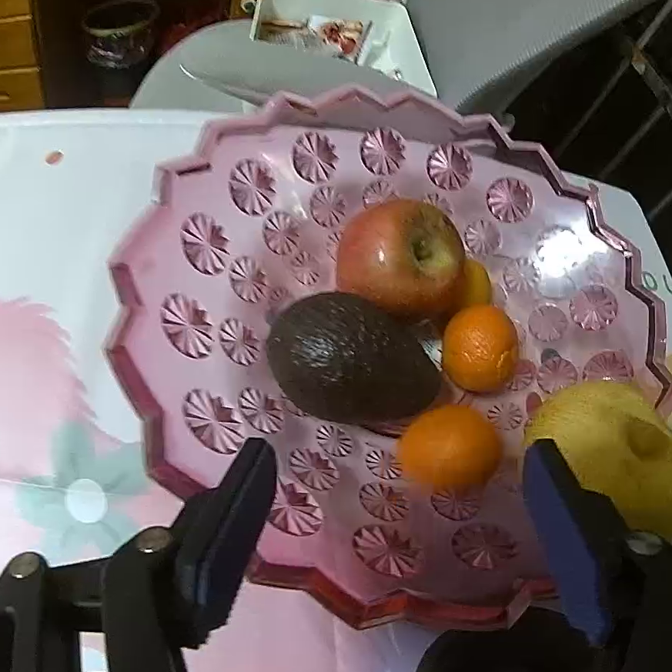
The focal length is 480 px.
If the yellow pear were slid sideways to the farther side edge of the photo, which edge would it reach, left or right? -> left
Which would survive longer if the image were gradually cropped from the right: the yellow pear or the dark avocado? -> the dark avocado
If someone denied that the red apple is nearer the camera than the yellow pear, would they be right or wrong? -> right
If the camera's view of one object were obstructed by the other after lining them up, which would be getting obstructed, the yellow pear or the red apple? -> the red apple
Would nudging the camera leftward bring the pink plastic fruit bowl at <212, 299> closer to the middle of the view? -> yes
